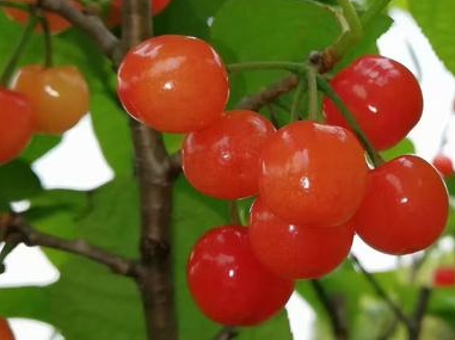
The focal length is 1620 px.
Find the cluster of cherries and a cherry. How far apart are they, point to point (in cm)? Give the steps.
Cluster of cherries: at (286, 173), depth ≈ 21.0 cm
Cherry: at (173, 84), depth ≈ 21.6 cm
Difference across the image ≈ 1.9 cm
Depth difference = 21.6 - 21.0 = 0.6 cm
Total distance = √(difference across the image² + depth difference²) = √(1.9² + 0.6²) = 2.0 cm
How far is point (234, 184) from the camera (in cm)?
22.5
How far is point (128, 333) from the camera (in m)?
0.301
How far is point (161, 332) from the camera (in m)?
0.262
